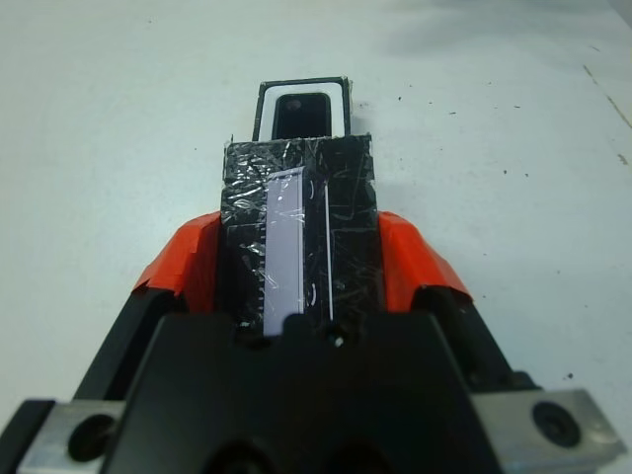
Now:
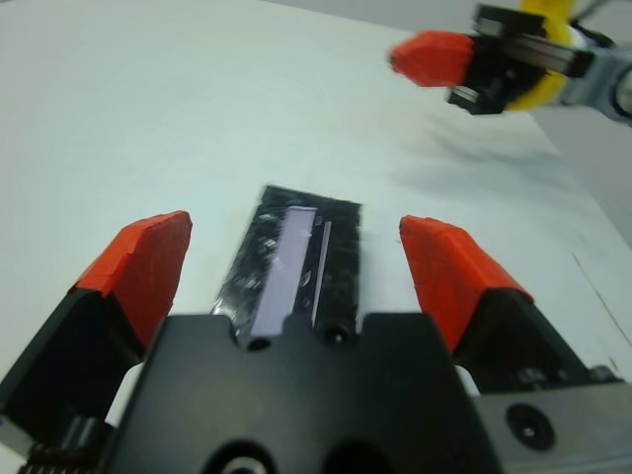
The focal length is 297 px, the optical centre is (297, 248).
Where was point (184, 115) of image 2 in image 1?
[144, 44]
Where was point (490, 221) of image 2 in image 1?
[484, 64]
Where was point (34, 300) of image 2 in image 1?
[82, 253]
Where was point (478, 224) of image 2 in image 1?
[471, 71]
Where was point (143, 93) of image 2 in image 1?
[97, 34]
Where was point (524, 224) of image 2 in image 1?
[522, 58]
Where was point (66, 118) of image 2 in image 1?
[38, 87]
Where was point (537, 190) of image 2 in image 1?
[535, 15]
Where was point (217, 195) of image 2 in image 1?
[201, 118]
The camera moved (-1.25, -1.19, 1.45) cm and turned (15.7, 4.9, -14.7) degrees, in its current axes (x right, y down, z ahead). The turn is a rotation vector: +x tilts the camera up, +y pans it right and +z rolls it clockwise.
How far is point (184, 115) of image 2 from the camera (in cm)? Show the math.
Match in image 1: (144, 44)
Lens distortion: small
Corrected for the turn = (144, 44) rotated by (-15.7, -4.9, 14.7) degrees = (178, 111)
Parallax in x = 178 − 184 = -6 px, too small to triangulate
Depth by eye ≈ 30.2 cm
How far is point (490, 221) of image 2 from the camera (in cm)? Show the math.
Match in image 1: (484, 64)
Lens distortion: small
Corrected for the turn = (484, 64) rotated by (-15.7, -4.9, 14.7) degrees = (460, 208)
Parallax in x = 460 − 490 = -30 px
Pixels from centre = 460 − 297 = 163 px
Depth = (focal length × move right − pixels from centre × move ahead) ÷ parallax = (297 × (-1.25) − 163 × 1.45) ÷ (-30) = (-371.25 − 236.35) ÷ (-30) = -607.6 ÷ (-30) = 20.3 cm
